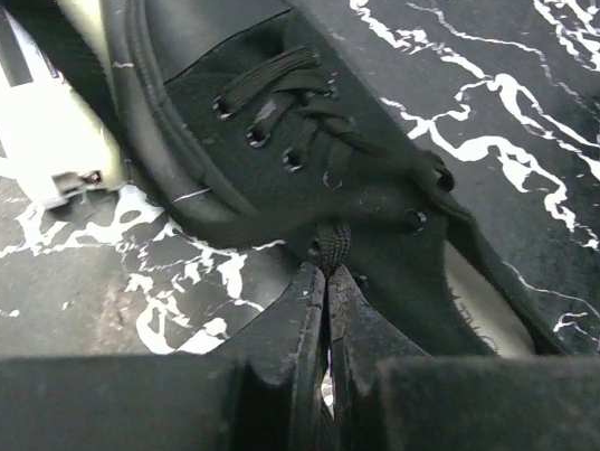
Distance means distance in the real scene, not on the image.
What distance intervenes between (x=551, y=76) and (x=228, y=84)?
20.4 cm

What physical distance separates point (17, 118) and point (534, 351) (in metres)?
0.23

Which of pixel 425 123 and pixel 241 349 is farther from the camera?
pixel 425 123

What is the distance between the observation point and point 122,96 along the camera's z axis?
0.718ft

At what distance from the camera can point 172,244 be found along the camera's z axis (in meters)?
0.21

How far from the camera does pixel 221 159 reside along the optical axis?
0.617 feet

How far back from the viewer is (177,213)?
8.46 inches

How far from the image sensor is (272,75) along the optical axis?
0.18 m

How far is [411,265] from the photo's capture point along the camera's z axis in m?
0.17

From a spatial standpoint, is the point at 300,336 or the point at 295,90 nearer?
the point at 300,336

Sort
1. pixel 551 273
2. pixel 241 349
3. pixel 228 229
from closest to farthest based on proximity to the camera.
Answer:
1. pixel 241 349
2. pixel 228 229
3. pixel 551 273

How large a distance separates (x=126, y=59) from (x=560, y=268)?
24.2 cm

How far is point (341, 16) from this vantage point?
254 millimetres

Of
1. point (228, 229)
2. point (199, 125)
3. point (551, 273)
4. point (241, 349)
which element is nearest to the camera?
point (241, 349)

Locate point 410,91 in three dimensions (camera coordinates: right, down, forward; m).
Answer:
(0.059, -0.072, 0.253)

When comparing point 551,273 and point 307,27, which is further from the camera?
point 551,273

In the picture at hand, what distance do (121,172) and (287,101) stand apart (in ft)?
0.23

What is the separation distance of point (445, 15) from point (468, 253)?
16.0 cm

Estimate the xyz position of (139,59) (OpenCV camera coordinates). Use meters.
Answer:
(-0.062, -0.064, 0.191)

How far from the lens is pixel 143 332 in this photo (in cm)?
20.2

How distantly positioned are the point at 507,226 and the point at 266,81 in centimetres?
15.0

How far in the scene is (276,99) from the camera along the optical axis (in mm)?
183

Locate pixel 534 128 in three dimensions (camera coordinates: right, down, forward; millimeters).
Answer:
(134, -56, 266)
